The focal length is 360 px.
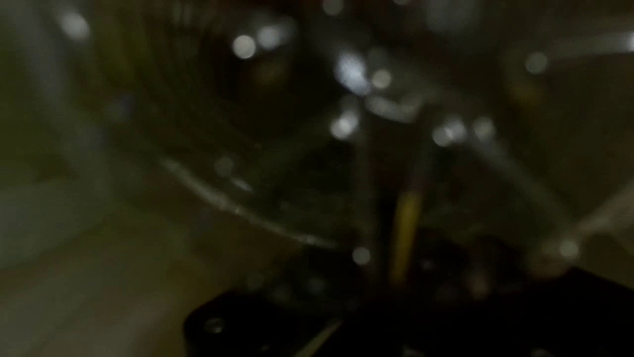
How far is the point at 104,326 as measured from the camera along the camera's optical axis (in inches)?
3.68

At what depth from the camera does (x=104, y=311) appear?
95 millimetres

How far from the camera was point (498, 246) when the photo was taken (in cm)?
12.0

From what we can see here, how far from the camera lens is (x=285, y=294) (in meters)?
0.098

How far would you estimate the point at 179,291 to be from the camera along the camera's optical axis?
115 millimetres

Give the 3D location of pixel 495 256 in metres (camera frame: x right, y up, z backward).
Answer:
(0.056, -0.024, -0.116)

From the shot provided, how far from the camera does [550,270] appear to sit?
4.24 inches

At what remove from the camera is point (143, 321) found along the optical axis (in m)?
0.103

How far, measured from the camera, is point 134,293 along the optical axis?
0.104 metres

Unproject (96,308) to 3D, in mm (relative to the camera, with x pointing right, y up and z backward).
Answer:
(-57, -33, -93)

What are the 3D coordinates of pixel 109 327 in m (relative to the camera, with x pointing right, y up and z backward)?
(-0.054, -0.038, -0.094)

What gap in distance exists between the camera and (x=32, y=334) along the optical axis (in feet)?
0.258
